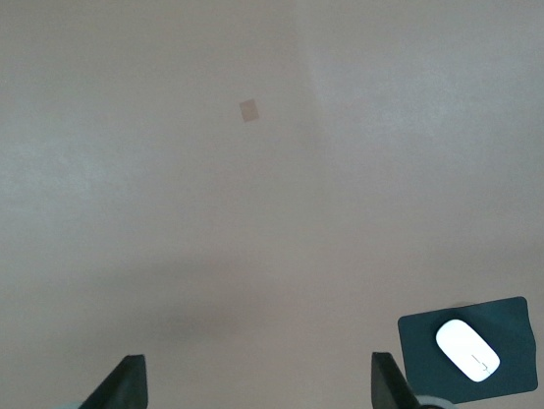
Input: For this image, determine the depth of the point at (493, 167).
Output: 57.0 cm
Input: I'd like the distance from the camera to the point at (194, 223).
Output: 59.8 cm
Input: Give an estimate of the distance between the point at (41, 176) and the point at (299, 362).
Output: 50.1 cm
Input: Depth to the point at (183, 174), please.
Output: 59.3 cm
